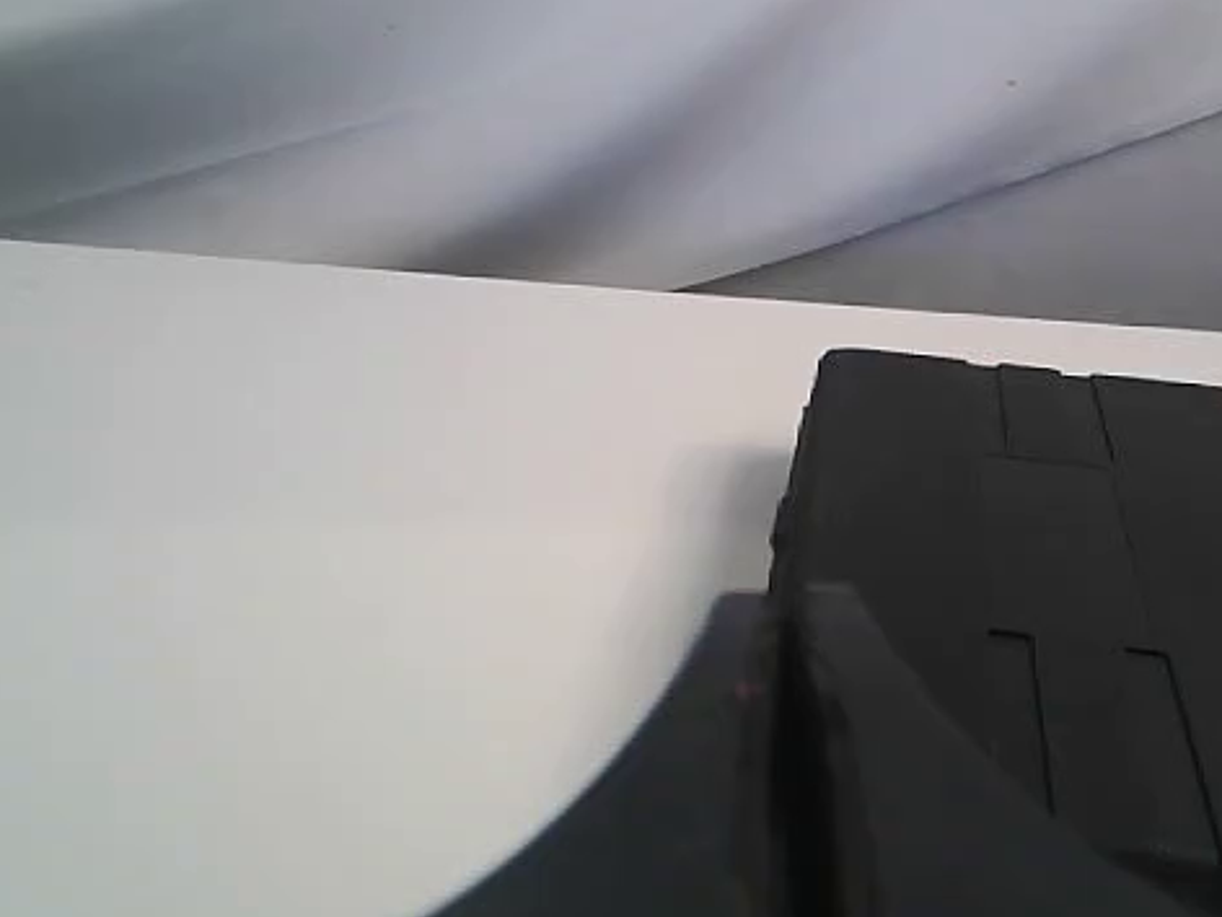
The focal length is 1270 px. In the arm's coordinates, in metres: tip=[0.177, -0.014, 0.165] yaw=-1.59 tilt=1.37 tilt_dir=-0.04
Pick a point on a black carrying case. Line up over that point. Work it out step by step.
Black carrying case: pixel (1166, 659)
Going straight down, the gripper lands: below the image
Offset right in the image ≈ 0.125 m
Offset up in the image ≈ 0.181 m
Image right, in the arm's axes = (cos(yaw), sin(yaw)) = (cos(-1.59), sin(-1.59)) = (-0.019, -1.000)
Image up, in the arm's axes = (-sin(yaw), cos(yaw)) = (1.000, -0.019)
Move = offset right × image right + offset up × image up = 0.125 × (-0.019, -1.000) + 0.181 × (1.000, -0.019) = (0.179, -0.128) m
Goal = tip + move = (0.177, -0.014) + (0.179, -0.128) = (0.356, -0.142) m
Length of the move = √(0.179² + (-0.128)²) = 0.220 m
Lined up to begin with (within 0.02 m)? 0.220 ≥ 0.02, so no
